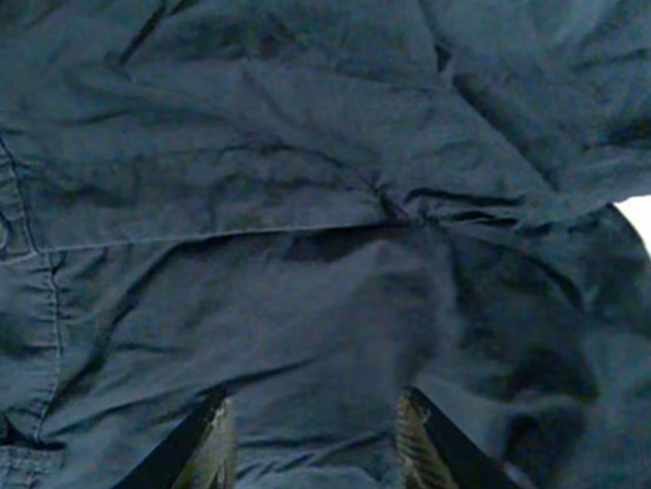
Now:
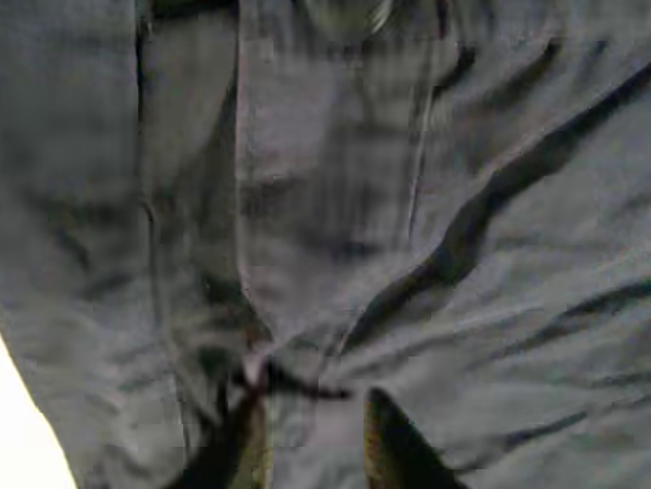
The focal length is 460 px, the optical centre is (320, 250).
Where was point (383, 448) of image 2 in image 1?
on the gripper
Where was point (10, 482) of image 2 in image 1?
out of view
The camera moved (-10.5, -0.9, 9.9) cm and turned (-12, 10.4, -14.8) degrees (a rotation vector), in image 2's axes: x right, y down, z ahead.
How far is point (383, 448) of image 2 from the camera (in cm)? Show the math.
Match in image 1: it moves with the camera, so can't triangulate
Estimated depth ≈ 7.1 cm
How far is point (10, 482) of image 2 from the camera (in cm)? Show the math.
Match in image 1: out of view, so can't triangulate
Estimated depth ≈ 14.6 cm
